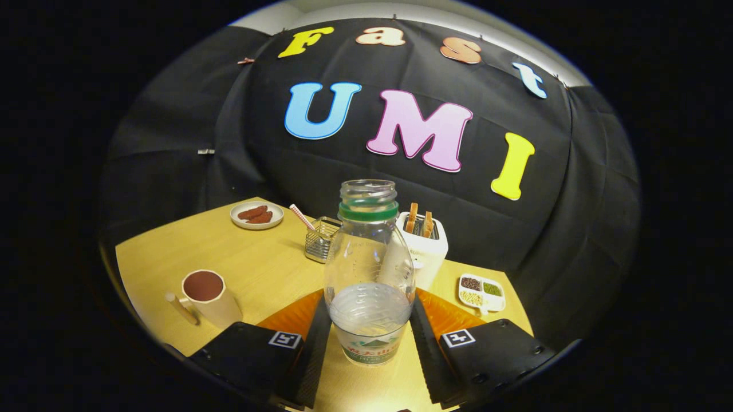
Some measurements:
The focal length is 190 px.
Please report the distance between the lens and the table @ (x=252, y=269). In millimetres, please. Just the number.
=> 354
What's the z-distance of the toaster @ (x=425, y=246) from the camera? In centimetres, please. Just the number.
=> 33.8
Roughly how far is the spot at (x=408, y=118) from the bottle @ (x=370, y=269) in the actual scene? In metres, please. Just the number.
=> 0.659
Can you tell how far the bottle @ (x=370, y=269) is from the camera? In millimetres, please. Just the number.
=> 93
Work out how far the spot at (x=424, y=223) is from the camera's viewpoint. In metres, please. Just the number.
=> 0.462
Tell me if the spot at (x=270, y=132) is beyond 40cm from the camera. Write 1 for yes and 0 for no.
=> 1
